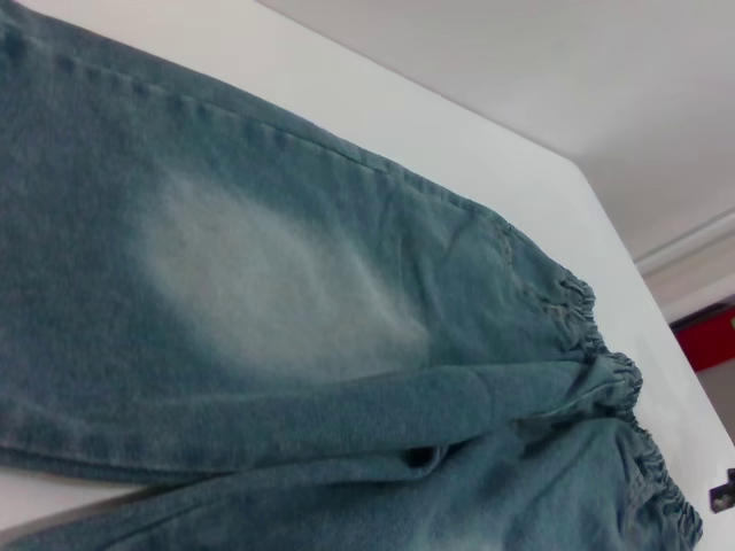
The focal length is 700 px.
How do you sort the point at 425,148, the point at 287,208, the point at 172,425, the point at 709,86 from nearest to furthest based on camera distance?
the point at 172,425
the point at 287,208
the point at 425,148
the point at 709,86

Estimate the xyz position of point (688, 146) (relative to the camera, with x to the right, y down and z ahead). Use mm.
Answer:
(399, -161, 859)

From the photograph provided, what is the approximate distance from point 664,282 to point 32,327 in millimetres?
1307

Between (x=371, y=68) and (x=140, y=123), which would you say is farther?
(x=371, y=68)

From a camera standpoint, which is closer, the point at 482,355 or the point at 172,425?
the point at 172,425

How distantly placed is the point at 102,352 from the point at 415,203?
0.846 ft

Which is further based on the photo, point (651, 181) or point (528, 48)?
point (651, 181)

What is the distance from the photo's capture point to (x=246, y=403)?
24.7 cm

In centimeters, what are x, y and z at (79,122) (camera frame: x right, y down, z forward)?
(-10.8, -6.1, 27.3)

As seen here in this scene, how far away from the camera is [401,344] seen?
0.357 meters

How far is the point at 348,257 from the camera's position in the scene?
36.2cm

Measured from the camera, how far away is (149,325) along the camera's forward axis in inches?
9.78

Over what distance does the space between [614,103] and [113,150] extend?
0.572 meters

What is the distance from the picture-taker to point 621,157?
2.728 ft

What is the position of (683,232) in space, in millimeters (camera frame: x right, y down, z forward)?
(523, -75, 1140)

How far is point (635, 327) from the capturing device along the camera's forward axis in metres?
0.661

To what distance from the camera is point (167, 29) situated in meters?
0.353

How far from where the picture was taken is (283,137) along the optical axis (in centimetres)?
37.4

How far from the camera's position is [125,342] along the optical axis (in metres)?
0.237

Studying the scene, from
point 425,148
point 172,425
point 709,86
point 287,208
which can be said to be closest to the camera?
point 172,425

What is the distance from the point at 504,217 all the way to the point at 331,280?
260 mm

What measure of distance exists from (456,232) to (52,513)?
1.077 feet

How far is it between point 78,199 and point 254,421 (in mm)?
102
